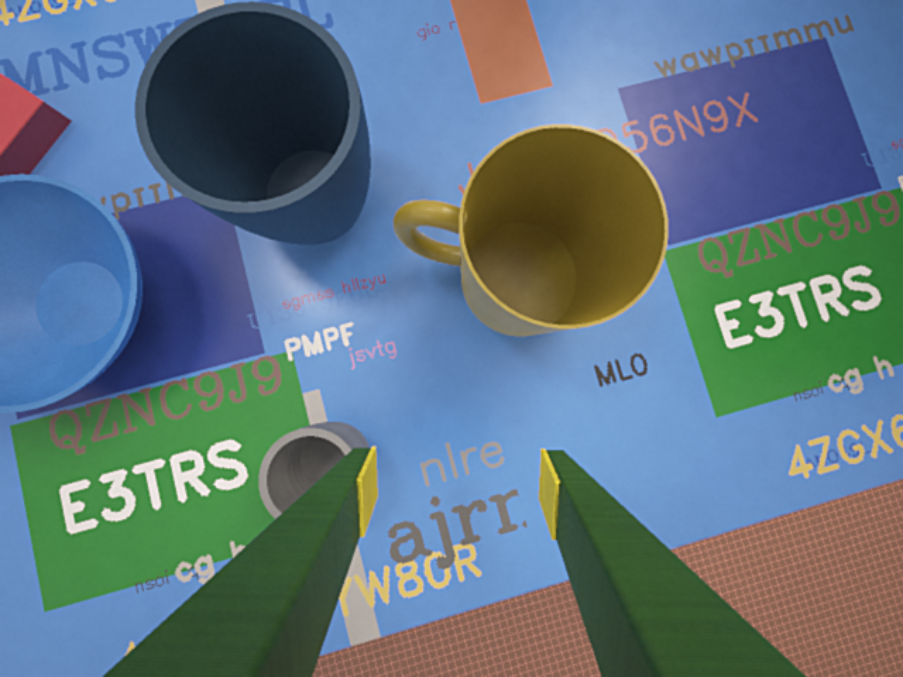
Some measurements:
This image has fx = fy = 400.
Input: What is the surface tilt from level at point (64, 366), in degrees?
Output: roughly 41 degrees
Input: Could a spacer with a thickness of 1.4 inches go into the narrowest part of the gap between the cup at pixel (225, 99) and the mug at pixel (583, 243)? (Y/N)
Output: N
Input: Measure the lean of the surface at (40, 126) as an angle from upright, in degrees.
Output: roughly 0 degrees
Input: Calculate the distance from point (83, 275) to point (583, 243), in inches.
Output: roughly 10.3 inches
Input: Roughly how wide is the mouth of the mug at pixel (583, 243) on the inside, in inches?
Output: roughly 2.8 inches
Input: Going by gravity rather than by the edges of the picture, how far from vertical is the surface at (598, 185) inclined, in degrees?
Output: roughly 3 degrees
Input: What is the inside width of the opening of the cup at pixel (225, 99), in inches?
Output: roughly 2.9 inches
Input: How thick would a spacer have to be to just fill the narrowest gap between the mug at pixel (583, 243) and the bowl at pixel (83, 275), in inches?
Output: roughly 4.6 inches
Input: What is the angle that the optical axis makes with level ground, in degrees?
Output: roughly 85 degrees
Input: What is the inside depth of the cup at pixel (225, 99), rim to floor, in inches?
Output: roughly 2.9 inches
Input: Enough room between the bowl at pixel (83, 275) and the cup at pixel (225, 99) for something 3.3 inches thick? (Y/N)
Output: N
